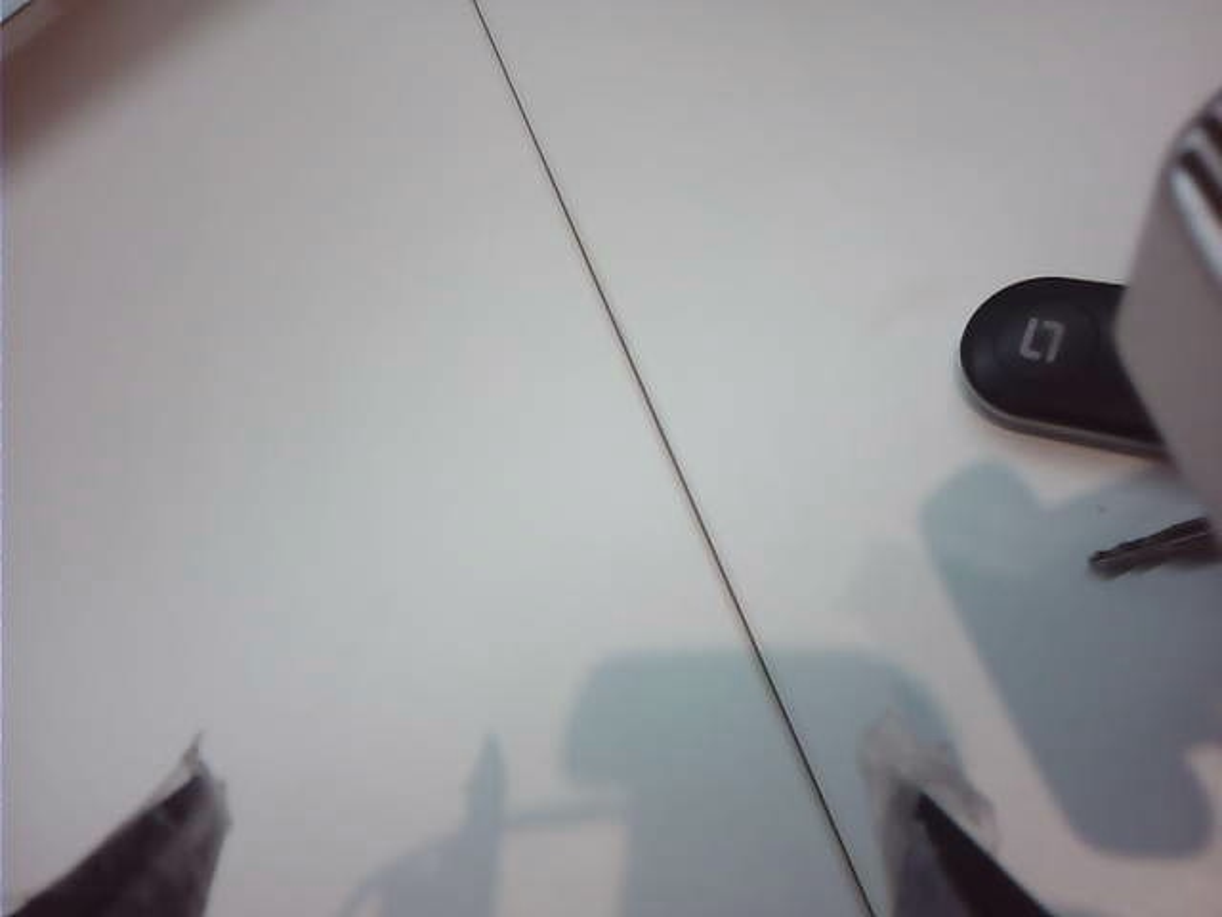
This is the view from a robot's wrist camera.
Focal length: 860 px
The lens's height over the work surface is 20.4 centimeters.
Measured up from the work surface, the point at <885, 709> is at 0.0 centimeters.
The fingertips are 11.3 centimeters off the work surface.
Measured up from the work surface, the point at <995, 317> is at 1.5 centimeters.
